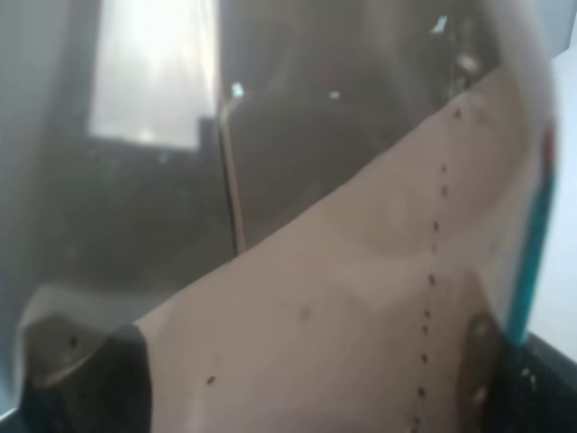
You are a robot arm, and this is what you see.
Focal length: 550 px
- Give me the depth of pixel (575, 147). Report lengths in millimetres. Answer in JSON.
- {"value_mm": 442}
